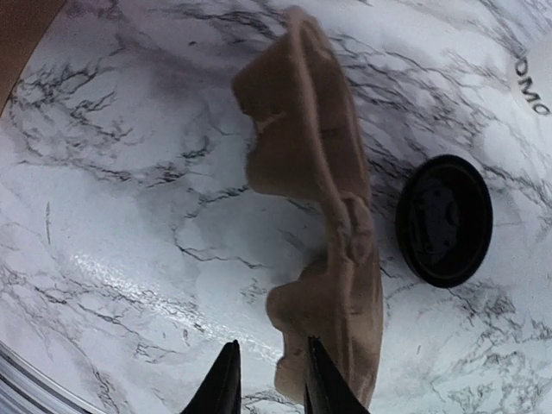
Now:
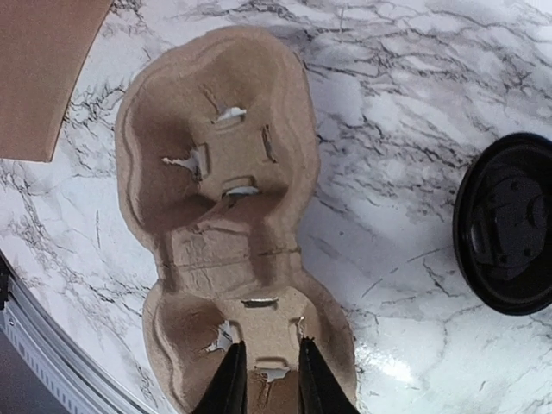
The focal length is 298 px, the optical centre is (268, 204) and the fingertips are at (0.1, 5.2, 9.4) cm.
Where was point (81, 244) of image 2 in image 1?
[25, 240]
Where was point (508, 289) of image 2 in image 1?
[437, 268]
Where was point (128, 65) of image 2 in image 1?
[97, 49]
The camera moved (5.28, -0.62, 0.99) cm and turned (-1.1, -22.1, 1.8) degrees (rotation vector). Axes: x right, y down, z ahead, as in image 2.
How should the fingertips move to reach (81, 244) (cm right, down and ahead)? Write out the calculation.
Match in image 1: (25, 240)
Lens distortion: too large to triangulate
Estimated depth ~ 21.0 cm
Right of the camera ~ -15.4 cm
Down from the camera ~ 3.3 cm
Offset = (right, down, depth) - fingertips = (-15.4, 3.3, 21.0) - (0.1, 5.2, 9.4) = (-15.5, -1.9, 11.6) cm
Between the fingers? no
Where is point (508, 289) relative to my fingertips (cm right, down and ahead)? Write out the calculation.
Match in image 1: (437, 268)
Lens distortion: too large to triangulate
Estimated depth ~ 11.5 cm
Right of the camera ~ 12.4 cm
Down from the camera ~ 4.4 cm
Offset = (right, down, depth) - fingertips = (12.4, 4.4, 11.5) - (0.1, 5.2, 9.4) = (12.3, -0.8, 2.1) cm
Between the fingers? no
